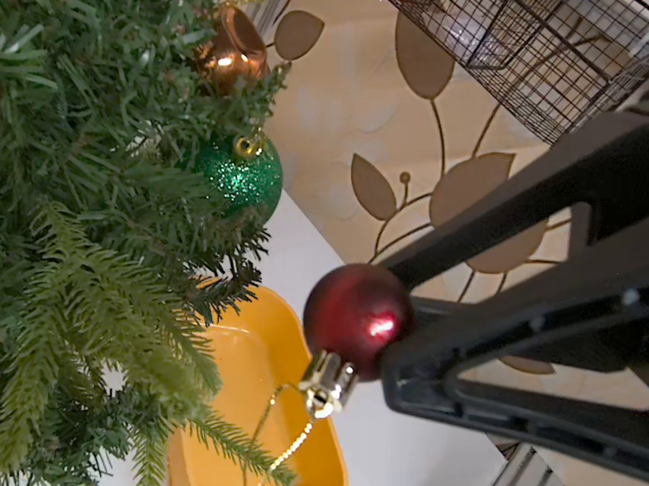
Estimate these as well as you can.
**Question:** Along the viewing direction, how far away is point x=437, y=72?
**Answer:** 76.9 centimeters

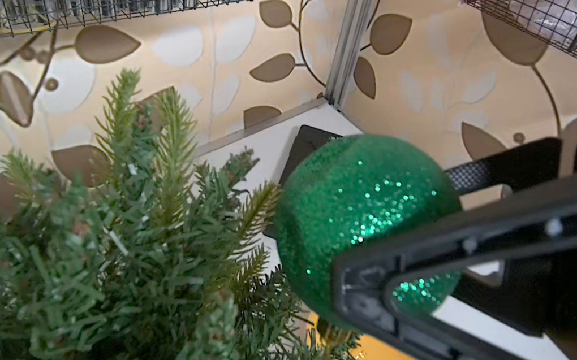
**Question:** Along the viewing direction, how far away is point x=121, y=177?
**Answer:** 13.4 centimeters

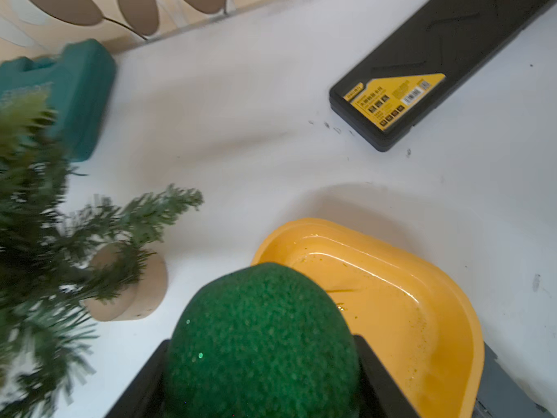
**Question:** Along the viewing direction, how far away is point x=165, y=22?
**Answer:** 44.3 centimeters

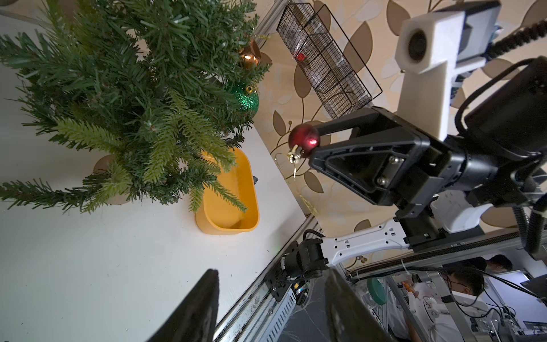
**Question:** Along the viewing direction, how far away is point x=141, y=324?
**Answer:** 30.6 centimeters

